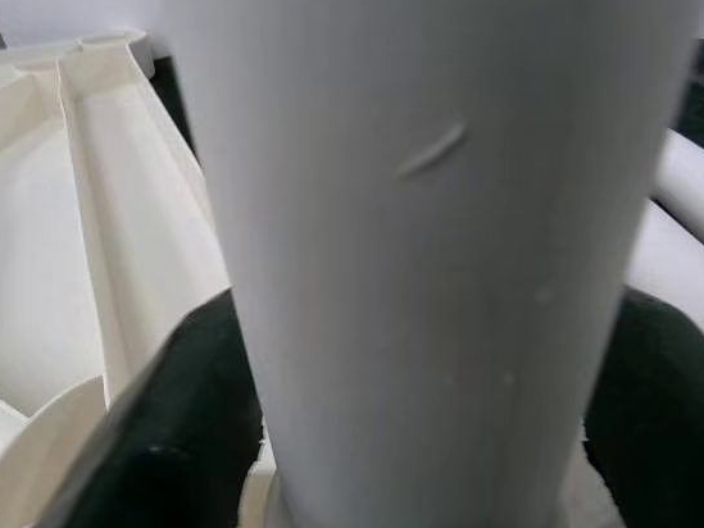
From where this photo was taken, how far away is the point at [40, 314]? 17.7 cm
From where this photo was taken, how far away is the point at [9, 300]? 18.3 cm
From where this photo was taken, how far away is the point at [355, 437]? 5.5 cm
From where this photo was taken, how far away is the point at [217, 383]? 6.4 cm
